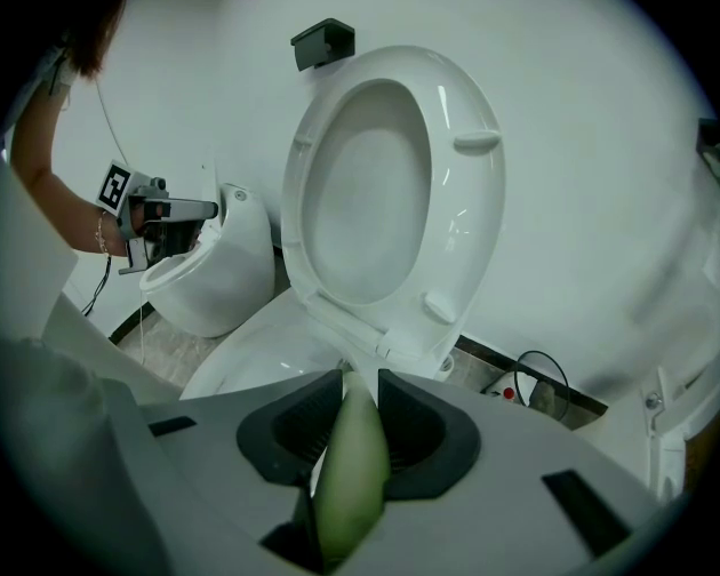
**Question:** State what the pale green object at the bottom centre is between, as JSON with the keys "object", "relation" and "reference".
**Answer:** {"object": "pale green object", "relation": "between", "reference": "black gripper jaws"}

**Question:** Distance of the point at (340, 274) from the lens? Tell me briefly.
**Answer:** Somewhere near 307 mm.

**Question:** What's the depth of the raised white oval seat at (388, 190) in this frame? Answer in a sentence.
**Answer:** I'd say 231 mm.

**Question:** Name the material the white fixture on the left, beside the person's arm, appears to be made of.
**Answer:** Glazed ceramic

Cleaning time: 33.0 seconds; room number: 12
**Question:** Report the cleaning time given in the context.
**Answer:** 33.0 seconds

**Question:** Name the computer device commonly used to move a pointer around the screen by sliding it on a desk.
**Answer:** A mouse

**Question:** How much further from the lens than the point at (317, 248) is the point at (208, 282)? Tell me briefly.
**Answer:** Something like 239 mm.

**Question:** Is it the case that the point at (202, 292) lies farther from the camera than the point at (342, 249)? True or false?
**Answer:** true

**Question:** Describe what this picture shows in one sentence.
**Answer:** A gripper with black jaws holds a pale green object in front of a toilet with its lid up, while a person on the left holds another gripper-like device near a second white fixture.

